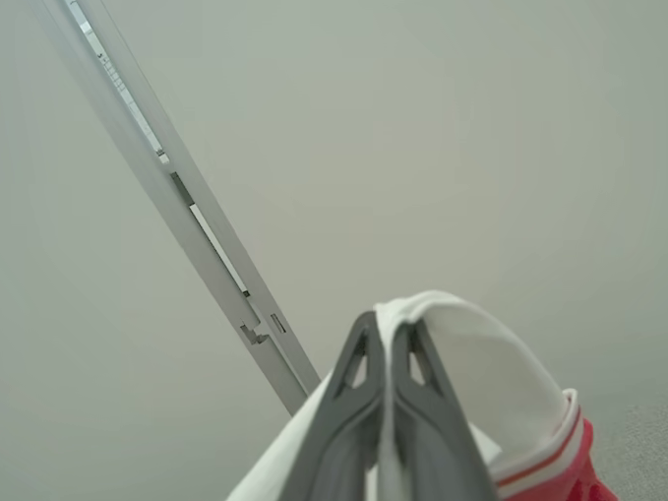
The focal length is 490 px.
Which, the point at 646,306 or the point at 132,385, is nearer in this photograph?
the point at 646,306

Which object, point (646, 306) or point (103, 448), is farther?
point (103, 448)

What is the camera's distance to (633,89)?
1.989 ft

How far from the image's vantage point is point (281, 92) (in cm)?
65.8

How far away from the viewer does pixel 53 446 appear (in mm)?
882

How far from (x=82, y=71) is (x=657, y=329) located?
0.90 meters

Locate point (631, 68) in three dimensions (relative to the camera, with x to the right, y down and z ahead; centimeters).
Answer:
(38.0, -23.3, 60.1)

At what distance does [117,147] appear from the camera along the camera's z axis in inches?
27.83

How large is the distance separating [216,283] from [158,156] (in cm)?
19.9

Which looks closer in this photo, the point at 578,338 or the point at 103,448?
the point at 578,338

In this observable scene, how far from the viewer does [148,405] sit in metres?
0.83

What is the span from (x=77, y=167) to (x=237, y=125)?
0.807 feet

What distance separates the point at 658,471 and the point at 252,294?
562 mm

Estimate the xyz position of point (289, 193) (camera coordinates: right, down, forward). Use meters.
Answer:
(-0.061, -0.079, 0.694)

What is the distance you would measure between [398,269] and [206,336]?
1.072ft

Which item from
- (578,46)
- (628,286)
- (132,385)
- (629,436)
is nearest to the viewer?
(629,436)

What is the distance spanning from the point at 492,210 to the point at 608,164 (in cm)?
16.5

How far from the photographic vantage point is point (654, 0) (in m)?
0.58

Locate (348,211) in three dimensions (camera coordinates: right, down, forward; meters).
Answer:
(0.022, -0.055, 0.692)

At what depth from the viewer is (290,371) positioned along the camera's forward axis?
30.86 inches

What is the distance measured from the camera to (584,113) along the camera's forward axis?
24.45 inches

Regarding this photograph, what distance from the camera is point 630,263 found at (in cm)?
66.8

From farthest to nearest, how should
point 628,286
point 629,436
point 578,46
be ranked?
1. point 628,286
2. point 578,46
3. point 629,436
